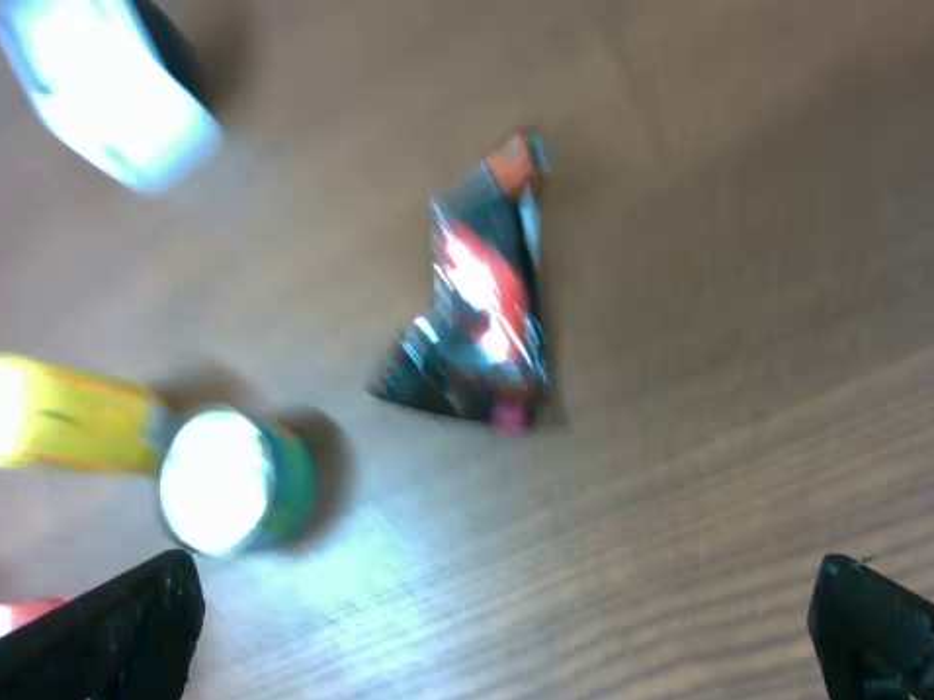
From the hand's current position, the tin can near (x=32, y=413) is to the left.
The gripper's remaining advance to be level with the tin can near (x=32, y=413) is 20.1 centimeters.
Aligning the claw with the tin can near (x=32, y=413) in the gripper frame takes 24.1 centimeters to the left and 9.0 centimeters down.
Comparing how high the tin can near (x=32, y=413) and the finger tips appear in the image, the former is higher.
